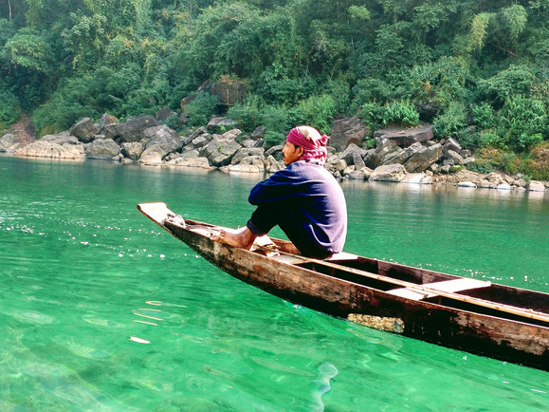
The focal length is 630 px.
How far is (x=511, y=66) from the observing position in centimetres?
2835

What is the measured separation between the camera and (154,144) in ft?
107

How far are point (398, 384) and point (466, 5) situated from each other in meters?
30.5

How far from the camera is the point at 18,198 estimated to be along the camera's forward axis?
13.7 metres

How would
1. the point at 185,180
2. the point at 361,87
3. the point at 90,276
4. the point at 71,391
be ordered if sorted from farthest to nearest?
the point at 361,87, the point at 185,180, the point at 90,276, the point at 71,391

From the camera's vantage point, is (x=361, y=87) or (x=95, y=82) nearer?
(x=361, y=87)

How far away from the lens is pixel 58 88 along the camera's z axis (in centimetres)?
4564

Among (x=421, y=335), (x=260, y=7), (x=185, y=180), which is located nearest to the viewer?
(x=421, y=335)

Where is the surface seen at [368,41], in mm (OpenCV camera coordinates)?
(4980, -8587, 33510)

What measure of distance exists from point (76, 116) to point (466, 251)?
117 feet

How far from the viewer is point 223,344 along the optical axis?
4.66 m

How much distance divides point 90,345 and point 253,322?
1.29 meters

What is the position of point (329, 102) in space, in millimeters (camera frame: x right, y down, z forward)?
(2805, -5145, 31934)

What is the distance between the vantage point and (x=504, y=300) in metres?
5.09

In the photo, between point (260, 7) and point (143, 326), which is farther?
point (260, 7)

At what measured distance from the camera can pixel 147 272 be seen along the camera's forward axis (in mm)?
7016

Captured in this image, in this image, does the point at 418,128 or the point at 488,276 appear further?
the point at 418,128

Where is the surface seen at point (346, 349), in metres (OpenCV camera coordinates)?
(0.53, 1.06, 4.57)

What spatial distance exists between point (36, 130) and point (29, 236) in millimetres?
37177

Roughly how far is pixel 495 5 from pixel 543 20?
3002 mm

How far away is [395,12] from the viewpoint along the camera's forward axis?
31985 millimetres

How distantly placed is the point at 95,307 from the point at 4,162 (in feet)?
75.6

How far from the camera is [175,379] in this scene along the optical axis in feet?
13.0
